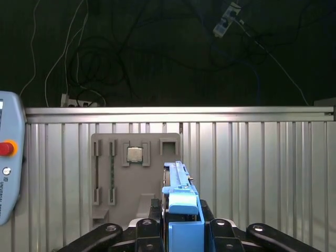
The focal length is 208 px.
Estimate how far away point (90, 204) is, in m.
0.485
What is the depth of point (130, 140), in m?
0.478
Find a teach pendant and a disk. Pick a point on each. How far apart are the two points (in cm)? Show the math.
Teach pendant: at (8, 157), depth ≈ 44.4 cm
Disk: at (181, 196), depth ≈ 13.7 cm
Difference across the image ≈ 35.5 cm
Depth difference = 44.4 − 13.7 = 30.7 cm
Straight-line distance = √(difference across the image² + depth difference²) = √(35.5² + 30.7²) = 46.9 cm
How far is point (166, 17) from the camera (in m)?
1.300
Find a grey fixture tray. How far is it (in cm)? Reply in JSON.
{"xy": [135, 173], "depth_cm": 47.8}
